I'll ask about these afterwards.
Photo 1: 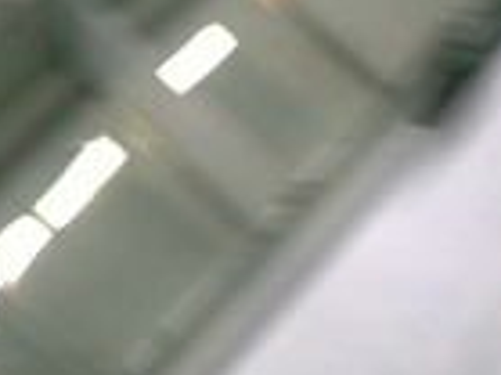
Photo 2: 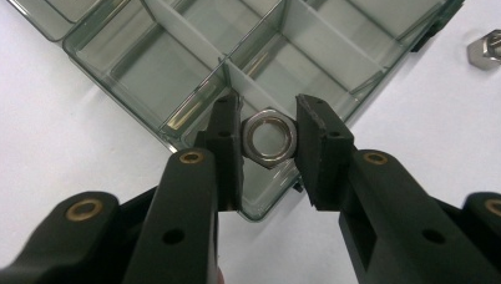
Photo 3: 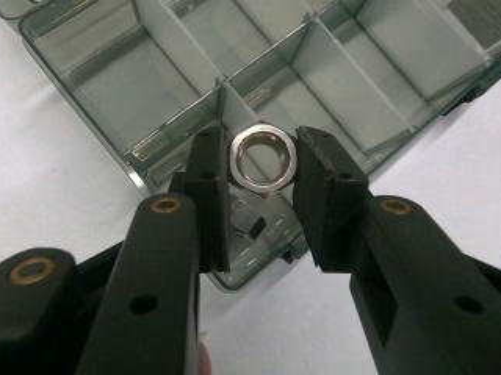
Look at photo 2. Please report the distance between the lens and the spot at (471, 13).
7.1in
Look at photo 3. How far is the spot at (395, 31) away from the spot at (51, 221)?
7.6in
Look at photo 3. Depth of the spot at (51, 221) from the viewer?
6.0in
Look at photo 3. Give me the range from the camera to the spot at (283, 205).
6.7in
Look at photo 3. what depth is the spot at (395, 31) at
6.9in
